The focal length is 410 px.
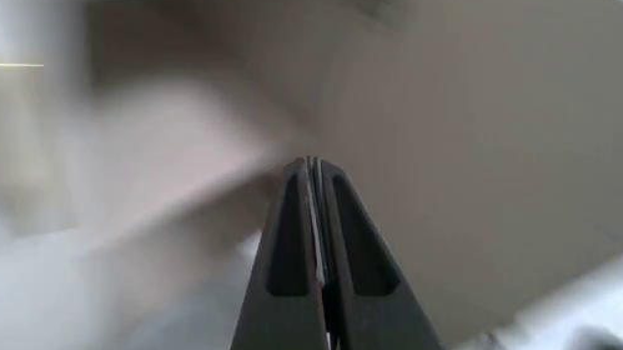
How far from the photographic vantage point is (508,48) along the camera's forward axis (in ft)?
1.427

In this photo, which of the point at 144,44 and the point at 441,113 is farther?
the point at 144,44

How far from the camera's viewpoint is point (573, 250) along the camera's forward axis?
1.742 ft

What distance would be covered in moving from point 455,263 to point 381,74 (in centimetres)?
31.3

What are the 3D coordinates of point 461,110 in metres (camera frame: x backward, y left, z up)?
(-0.495, -0.175, 0.075)

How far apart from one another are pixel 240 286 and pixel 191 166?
1.390ft

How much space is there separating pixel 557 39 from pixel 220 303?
726 millimetres

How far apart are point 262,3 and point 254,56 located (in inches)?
3.39

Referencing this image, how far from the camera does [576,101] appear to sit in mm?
438

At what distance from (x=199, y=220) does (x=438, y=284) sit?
45.6 cm

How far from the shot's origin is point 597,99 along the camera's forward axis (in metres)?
0.427

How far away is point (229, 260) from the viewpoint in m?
0.900

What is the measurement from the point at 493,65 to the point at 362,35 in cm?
15.2

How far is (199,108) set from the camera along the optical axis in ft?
1.991

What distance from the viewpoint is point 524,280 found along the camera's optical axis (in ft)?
1.940

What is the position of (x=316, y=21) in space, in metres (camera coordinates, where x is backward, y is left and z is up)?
(-0.539, -0.005, 0.198)

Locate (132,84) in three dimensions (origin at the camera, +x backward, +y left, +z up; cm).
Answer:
(-59.6, 26.8, 13.5)

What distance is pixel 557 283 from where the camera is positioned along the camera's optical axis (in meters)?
0.568

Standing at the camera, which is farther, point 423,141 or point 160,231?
point 160,231

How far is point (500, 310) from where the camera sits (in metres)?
0.646

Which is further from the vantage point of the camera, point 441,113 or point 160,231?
point 160,231
